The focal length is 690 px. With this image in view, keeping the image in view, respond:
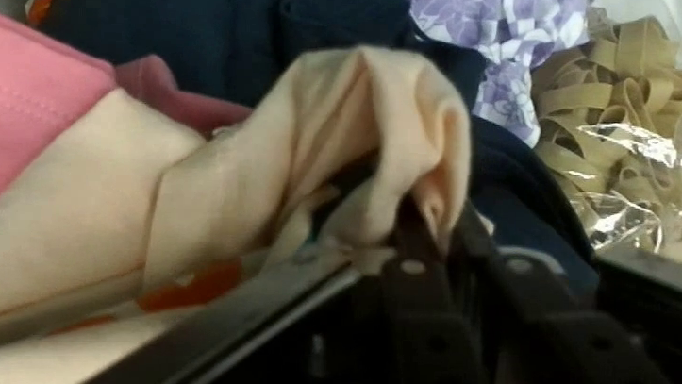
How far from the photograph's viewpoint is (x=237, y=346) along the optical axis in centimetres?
10.1

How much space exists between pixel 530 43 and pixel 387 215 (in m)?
0.22

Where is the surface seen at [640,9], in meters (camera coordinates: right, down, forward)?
(0.187, -0.114, 0.437)

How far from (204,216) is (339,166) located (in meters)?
0.03

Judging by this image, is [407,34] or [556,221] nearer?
[407,34]

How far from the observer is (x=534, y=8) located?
0.34 metres

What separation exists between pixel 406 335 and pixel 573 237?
0.723 feet

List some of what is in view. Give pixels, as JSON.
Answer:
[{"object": "peach shirt", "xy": [237, 195]}]

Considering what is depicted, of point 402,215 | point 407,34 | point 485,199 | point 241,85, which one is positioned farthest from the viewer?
point 485,199

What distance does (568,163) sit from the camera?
0.35 meters

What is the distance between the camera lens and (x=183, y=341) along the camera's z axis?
10.1 cm

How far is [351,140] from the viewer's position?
15.7cm

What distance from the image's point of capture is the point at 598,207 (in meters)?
0.35

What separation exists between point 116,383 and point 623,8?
0.42m

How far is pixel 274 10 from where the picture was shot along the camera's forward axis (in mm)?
243

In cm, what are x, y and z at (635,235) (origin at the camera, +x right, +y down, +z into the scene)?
(14.5, 2.1, 35.0)

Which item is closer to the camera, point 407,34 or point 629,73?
point 407,34

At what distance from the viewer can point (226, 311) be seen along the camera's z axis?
11.0cm
